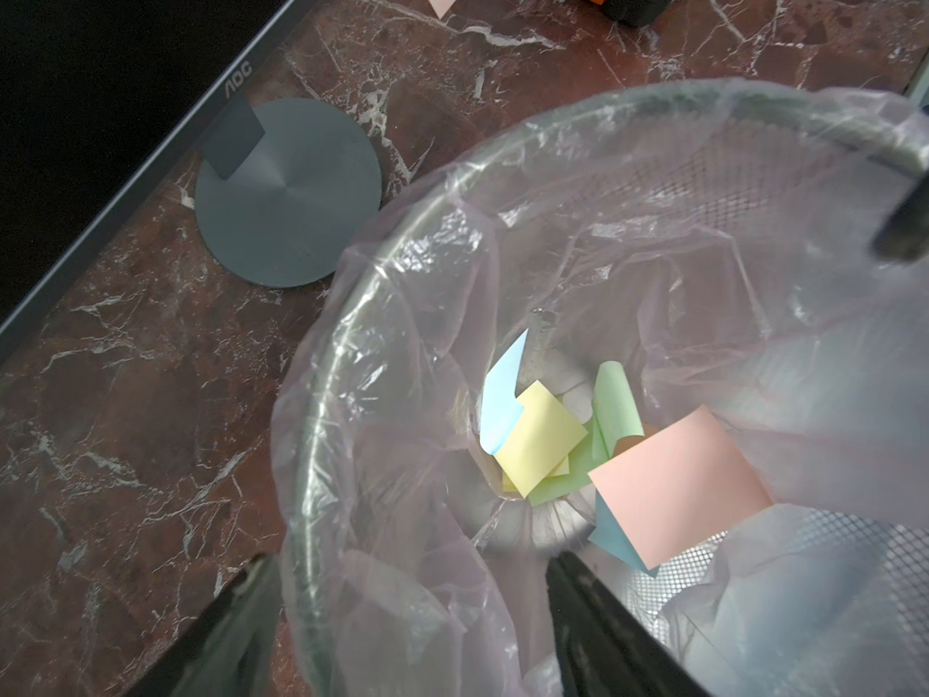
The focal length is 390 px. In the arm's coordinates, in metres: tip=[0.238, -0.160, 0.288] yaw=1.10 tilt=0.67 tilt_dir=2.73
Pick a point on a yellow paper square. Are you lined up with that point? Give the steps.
Yellow paper square: at (547, 434)
Where the gripper would land if it went straight down: (428, 468)
Error right in the image ≈ 0.090 m
Error up in the image ≈ 0.029 m
Image right, in the arm's axes = (cos(yaw), sin(yaw)) = (cos(1.10), sin(1.10)) = (0.454, 0.891)
Image up, in the arm's axes = (-sin(yaw), cos(yaw)) = (-0.891, 0.454)
Move = error right × image right + error up × image up = 0.090 × (0.454, 0.891) + 0.029 × (-0.891, 0.454) = (0.015, 0.093) m
Goal = tip + move = (0.238, -0.160) + (0.015, 0.093) = (0.253, -0.067) m
Distance to move = √(0.015² + 0.093²) = 0.094 m
Lined up (within 0.02 m)? 0.094 ≥ 0.02, so no
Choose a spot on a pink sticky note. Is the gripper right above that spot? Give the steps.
Pink sticky note: at (682, 487)
Where the gripper would land if it went straight down: (428, 468)
Error right in the image ≈ 0.138 m
Error up in the image ≈ 0.002 m
Image right, in the arm's axes = (cos(yaw), sin(yaw)) = (cos(1.10), sin(1.10)) = (0.454, 0.891)
Image up, in the arm's axes = (-sin(yaw), cos(yaw)) = (-0.891, 0.454)
Move = error right × image right + error up × image up = 0.138 × (0.454, 0.891) + 0.002 × (-0.891, 0.454) = (0.061, 0.124) m
Goal = tip + move = (0.238, -0.160) + (0.061, 0.124) = (0.299, -0.036) m
Distance to move = √(0.061² + 0.124²) = 0.138 m
Lined up (within 0.02 m)? 0.138 ≥ 0.02, so no
